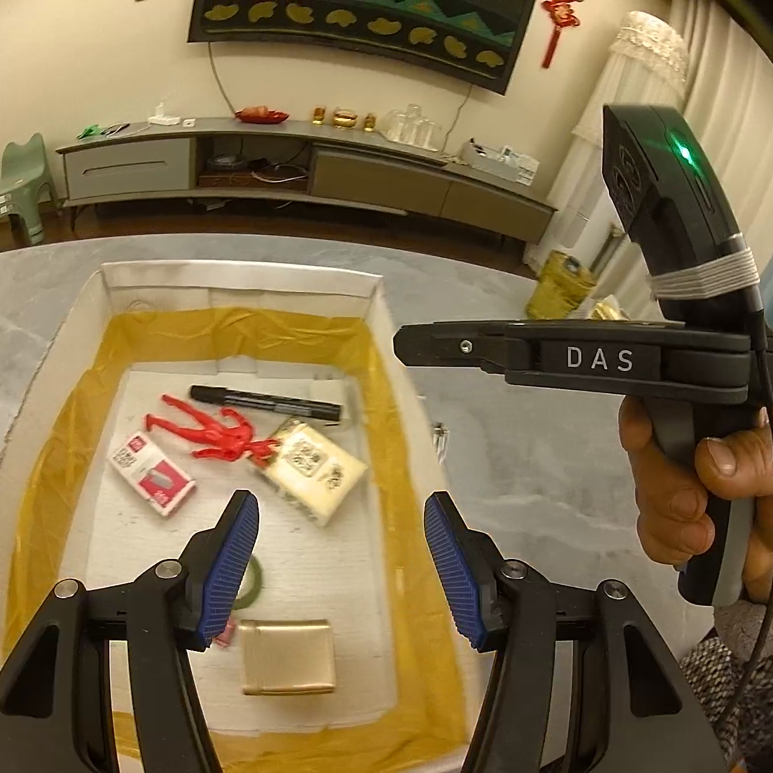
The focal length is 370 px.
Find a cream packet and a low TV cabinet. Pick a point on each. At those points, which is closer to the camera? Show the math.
Cream packet: pixel (317, 470), depth ≈ 26.4 cm
Low TV cabinet: pixel (282, 167), depth ≈ 137.2 cm
Comparison: 26.4 < 137.2
Closer to the camera: cream packet
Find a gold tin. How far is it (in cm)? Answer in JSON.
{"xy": [288, 657], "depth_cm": 16.4}
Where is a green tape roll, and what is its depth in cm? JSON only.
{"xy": [252, 586], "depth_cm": 22.6}
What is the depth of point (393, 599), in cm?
22.6
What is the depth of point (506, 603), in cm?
7.0
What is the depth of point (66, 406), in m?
0.191
